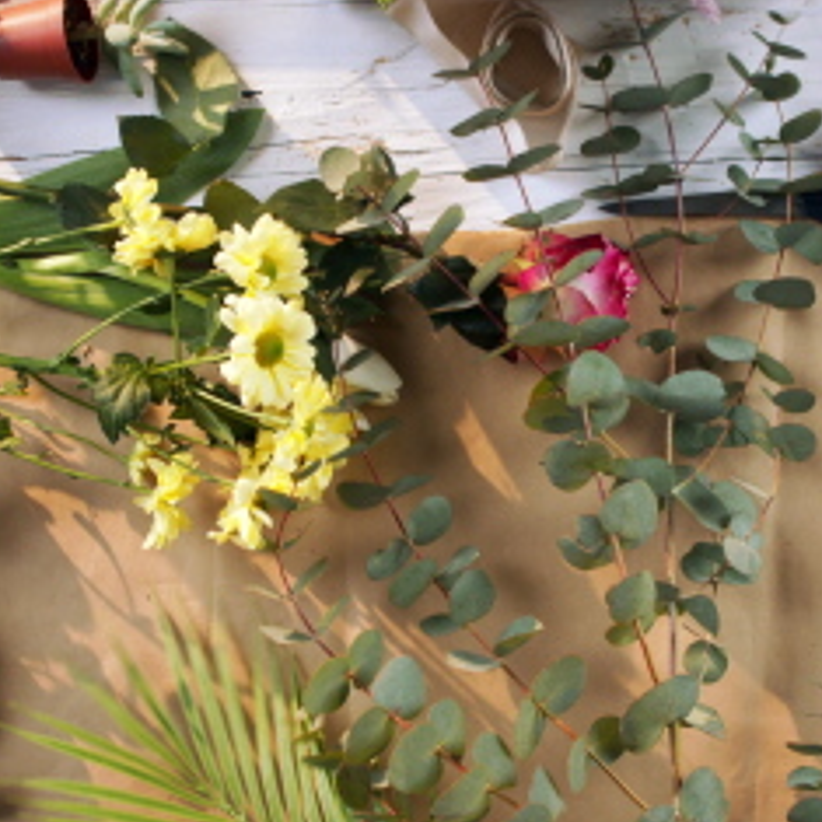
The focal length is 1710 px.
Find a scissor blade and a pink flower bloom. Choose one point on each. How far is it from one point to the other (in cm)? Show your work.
Scissor blade: pixel (697, 204), depth: about 91.4 cm
Pink flower bloom: pixel (589, 285), depth: about 86.5 cm
Difference across the image: about 7.7 cm
Depth difference = 91.4 - 86.5 = 4.9 cm
Total distance = sqrt(difference across the image^2 + depth difference^2) = sqrt(7.7^2 + 4.9^2) = 9.1 cm
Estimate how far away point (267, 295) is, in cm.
75.8
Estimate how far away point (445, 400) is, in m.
0.924
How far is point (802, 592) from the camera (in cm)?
91.5
